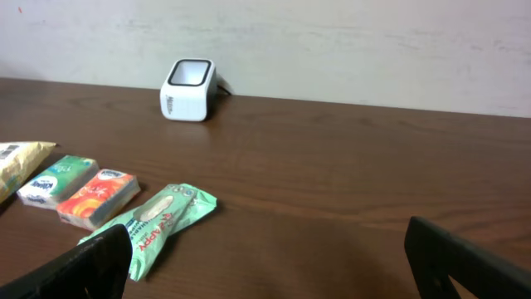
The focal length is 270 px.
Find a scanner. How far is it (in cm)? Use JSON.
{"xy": [187, 90], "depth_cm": 47.8}
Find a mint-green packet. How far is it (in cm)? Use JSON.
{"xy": [153, 224], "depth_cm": 26.2}
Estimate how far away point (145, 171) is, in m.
0.381
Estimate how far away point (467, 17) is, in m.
0.461
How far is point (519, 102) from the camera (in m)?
0.521
